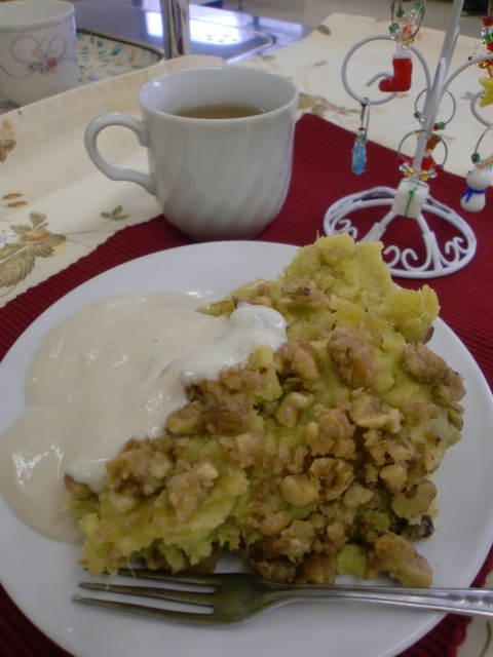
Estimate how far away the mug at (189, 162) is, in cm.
31.5
